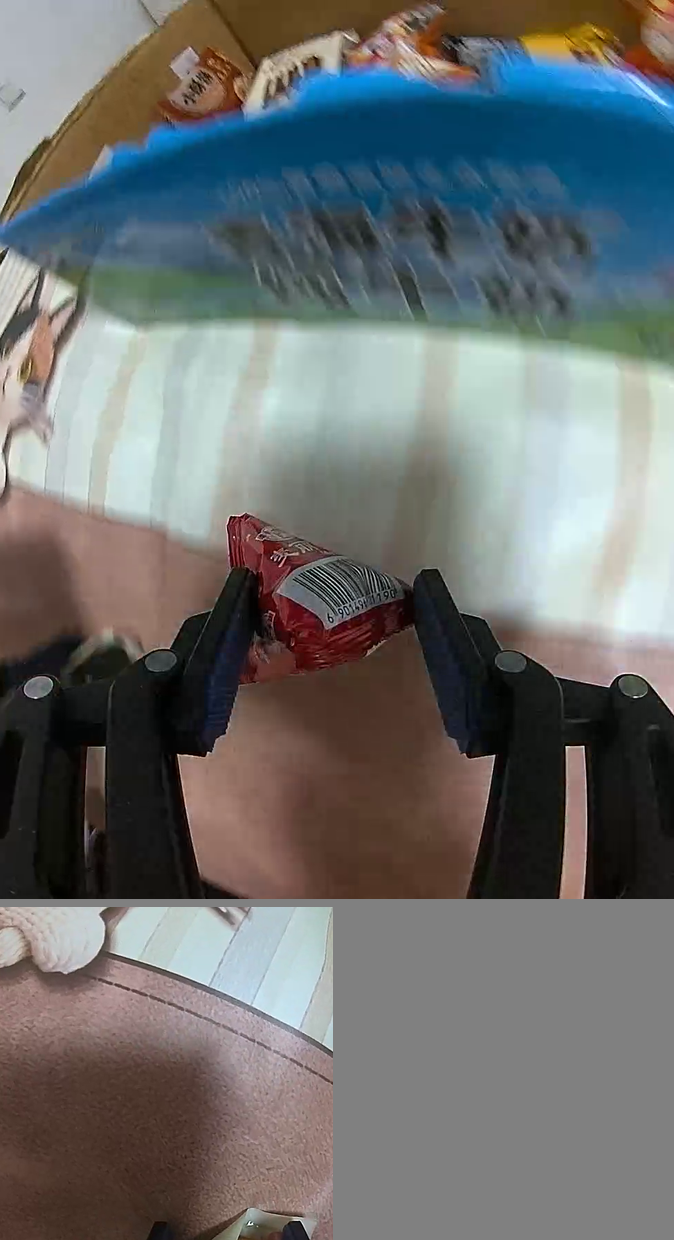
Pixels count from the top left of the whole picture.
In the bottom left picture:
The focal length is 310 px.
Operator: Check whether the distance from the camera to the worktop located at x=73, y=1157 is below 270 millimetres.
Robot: yes
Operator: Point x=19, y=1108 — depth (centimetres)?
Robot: 11.5 centimetres
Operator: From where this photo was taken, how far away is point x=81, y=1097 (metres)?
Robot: 0.114 metres
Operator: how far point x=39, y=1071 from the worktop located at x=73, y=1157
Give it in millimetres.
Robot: 37 millimetres
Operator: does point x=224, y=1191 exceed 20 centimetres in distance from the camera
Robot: no
